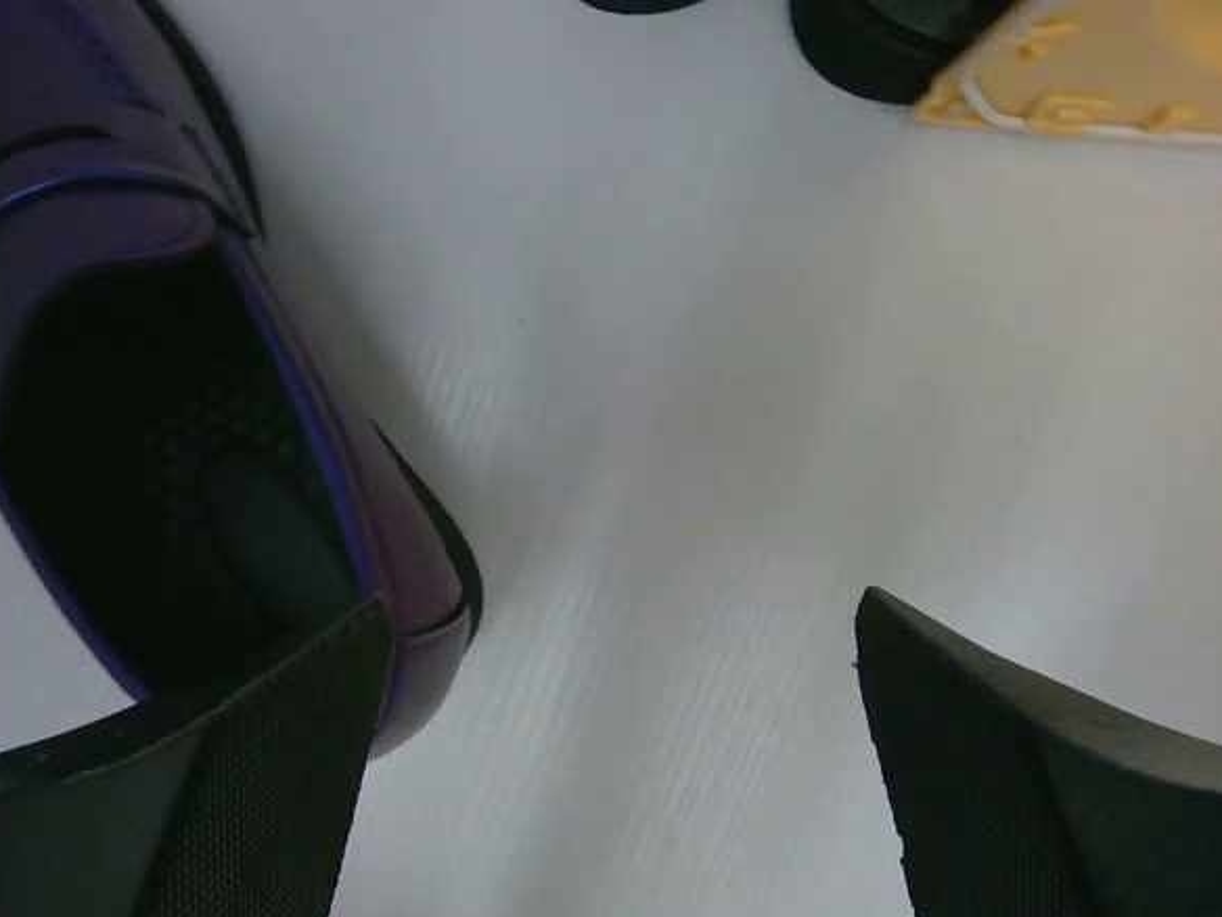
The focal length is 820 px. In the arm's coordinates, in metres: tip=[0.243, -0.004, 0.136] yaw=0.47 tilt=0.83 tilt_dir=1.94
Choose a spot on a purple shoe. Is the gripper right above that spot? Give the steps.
Purple shoe: at (201, 493)
Where the gripper would land: (581, 542)
Error right in the picture ≈ -0.109 m
Error up in the picture ≈ 0.019 m
Picture right, in the arm's axes = (cos(yaw), sin(yaw)) = (cos(0.47), sin(0.47)) = (0.892, 0.453)
Picture up, in the arm's axes = (-sin(yaw), cos(yaw)) = (-0.453, 0.892)
Move = error right × picture right + error up × picture up = -0.109 × (0.892, 0.453) + 0.019 × (-0.453, 0.892) = (-0.106, -0.032) m
New position = tip + move = (0.243, -0.004) + (-0.106, -0.032) = (0.137, -0.036) m
Distance to move = √((-0.106)² + (-0.032)²) = 0.111 m
Lined up (within 0.02 m)? 0.111 ≥ 0.02, so no
